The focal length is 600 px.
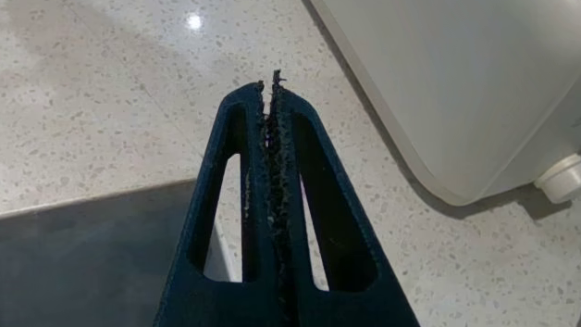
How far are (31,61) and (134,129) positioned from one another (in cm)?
8.3

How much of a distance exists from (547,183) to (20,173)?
28.4 cm

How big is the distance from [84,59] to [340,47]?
0.529 ft

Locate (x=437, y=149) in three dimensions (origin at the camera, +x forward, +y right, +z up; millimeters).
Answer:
(318, 73, 8)

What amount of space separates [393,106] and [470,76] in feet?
0.214

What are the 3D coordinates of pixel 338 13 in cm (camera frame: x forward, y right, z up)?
(35.8, 2.7, 8.9)

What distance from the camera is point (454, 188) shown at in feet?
1.056

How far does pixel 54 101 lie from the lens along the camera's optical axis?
1.149ft

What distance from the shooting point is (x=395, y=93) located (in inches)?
13.09

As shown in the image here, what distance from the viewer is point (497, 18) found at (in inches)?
9.89

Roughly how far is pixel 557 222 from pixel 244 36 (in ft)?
0.721

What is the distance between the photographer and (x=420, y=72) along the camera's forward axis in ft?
1.006

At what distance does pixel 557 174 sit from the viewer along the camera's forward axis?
1.061ft

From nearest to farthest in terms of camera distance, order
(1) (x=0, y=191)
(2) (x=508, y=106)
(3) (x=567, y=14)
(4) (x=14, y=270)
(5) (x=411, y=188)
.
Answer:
1. (3) (x=567, y=14)
2. (2) (x=508, y=106)
3. (1) (x=0, y=191)
4. (5) (x=411, y=188)
5. (4) (x=14, y=270)

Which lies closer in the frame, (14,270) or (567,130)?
(567,130)

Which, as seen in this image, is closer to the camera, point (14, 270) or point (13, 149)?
point (13, 149)

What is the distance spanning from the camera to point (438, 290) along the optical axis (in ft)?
1.118

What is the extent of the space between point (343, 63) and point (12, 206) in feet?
0.736

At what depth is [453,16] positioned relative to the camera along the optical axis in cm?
27.3

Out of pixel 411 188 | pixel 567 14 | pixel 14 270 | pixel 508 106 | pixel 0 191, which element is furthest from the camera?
pixel 14 270

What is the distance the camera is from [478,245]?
0.357 m

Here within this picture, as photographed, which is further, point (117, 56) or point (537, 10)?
point (117, 56)

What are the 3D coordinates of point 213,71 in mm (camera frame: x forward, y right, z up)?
(380, -50, 59)
